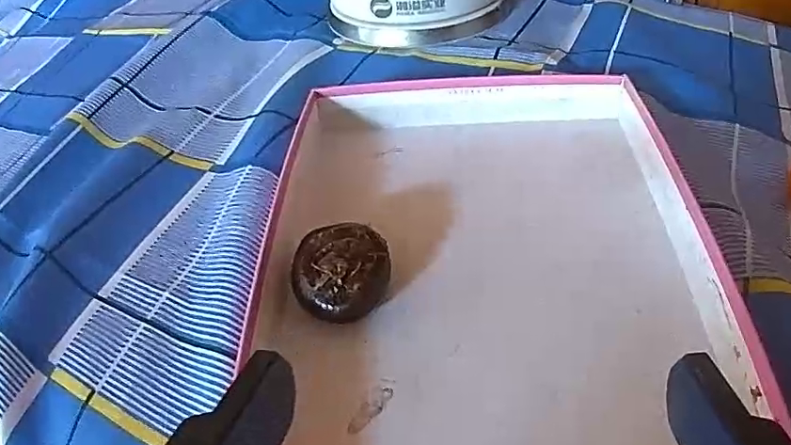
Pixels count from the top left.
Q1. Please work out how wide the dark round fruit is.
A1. That'd be about 43 millimetres.

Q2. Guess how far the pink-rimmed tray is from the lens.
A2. The pink-rimmed tray sits about 239 millimetres away.

